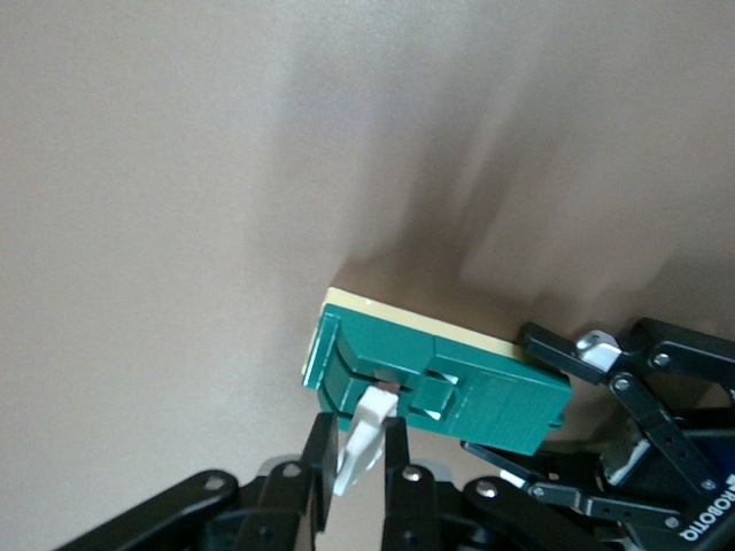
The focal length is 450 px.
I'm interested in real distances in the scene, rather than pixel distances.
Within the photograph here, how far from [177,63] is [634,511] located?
277mm

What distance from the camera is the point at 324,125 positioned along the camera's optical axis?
0.600 ft

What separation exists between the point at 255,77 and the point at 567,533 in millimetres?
181

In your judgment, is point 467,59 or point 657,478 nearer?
point 467,59

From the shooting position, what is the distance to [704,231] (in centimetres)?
19.2

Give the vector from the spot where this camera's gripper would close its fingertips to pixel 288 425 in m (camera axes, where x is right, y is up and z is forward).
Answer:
(-0.035, -0.023, 0.083)

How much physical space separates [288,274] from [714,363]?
181 mm

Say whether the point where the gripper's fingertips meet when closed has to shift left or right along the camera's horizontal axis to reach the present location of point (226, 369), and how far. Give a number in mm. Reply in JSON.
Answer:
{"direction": "left", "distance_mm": 65}

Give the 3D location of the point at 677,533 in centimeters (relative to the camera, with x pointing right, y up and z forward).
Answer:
(14.3, -11.9, 20.5)

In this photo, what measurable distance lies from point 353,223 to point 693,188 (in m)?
0.145

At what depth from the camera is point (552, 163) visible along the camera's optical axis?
18.4 centimetres

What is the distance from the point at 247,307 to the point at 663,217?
19.3 cm

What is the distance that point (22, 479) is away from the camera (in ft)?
0.902

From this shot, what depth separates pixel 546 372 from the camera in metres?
0.201

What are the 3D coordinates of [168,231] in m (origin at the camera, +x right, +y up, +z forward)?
(-0.094, 0.021, 0.205)

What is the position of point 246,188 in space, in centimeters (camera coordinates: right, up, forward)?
(-5.5, 3.9, 19.5)

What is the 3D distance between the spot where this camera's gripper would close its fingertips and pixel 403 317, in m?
0.066

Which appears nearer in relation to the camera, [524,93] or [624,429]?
[524,93]

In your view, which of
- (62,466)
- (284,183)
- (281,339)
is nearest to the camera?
(284,183)

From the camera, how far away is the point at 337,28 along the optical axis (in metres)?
0.169

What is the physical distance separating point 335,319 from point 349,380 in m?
0.028

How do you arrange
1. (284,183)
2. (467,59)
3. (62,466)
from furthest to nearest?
1. (62,466)
2. (284,183)
3. (467,59)

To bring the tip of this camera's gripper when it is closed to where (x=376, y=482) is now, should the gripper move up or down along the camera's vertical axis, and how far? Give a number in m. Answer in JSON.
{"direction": "down", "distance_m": 0.061}

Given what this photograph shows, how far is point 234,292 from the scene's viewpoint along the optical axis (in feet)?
0.707

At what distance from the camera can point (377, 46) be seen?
17.0cm

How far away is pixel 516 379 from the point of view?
191 mm
